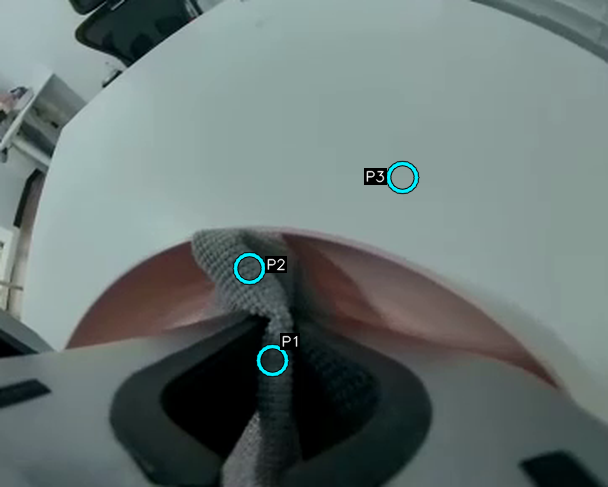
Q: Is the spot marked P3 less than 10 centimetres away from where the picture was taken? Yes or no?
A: No
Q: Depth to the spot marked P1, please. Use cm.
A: Roughly 10.3 centimetres from the viewpoint.
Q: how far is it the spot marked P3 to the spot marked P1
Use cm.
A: 11.3 centimetres or so.
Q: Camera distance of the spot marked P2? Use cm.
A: The depth is 10.7 centimetres.
